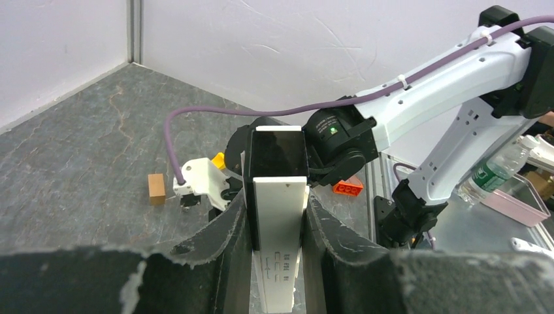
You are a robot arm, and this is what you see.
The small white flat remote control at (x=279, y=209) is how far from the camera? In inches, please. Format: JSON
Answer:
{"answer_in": 4.3}
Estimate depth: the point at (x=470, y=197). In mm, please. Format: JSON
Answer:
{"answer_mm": 795}
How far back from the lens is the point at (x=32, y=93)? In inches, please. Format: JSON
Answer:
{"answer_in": 21.3}
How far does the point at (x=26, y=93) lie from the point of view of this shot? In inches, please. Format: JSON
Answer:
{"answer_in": 20.8}
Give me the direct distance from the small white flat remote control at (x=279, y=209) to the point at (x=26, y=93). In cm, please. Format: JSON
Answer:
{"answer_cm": 65.4}
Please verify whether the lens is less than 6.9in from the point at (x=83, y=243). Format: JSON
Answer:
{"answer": false}
